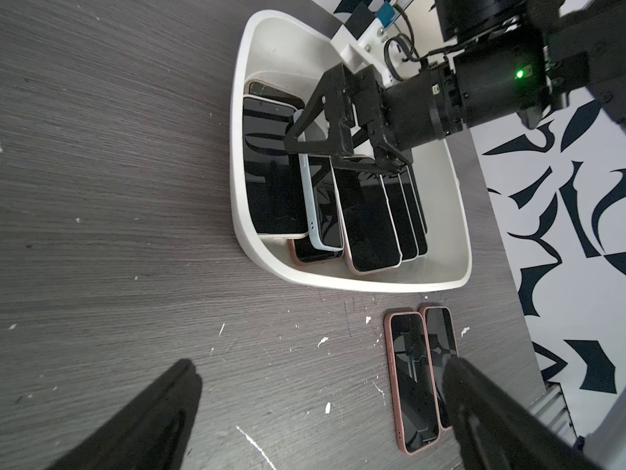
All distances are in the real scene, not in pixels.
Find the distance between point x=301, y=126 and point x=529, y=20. 174 mm.
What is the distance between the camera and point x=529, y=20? 165 mm.
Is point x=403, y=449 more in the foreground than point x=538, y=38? No.
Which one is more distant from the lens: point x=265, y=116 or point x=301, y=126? Point x=265, y=116.
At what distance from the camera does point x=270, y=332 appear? 263 mm.
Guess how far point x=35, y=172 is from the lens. 194 mm.
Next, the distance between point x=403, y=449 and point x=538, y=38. 388 mm.
